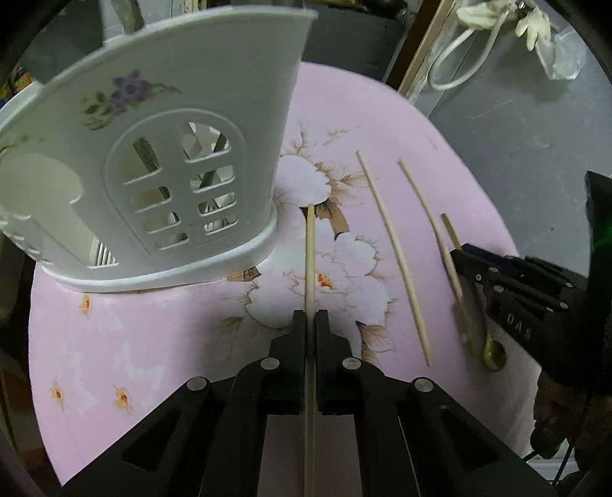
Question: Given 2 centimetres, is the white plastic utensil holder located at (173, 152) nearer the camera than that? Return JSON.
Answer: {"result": false}

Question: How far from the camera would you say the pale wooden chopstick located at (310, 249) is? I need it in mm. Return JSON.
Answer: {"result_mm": 150}

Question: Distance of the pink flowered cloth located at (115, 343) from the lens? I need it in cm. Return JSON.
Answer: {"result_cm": 9.7}

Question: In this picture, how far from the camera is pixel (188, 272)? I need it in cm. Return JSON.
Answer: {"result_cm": 11.3}

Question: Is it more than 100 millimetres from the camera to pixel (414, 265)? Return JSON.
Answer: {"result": true}

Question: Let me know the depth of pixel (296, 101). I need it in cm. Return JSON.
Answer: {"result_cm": 22.4}

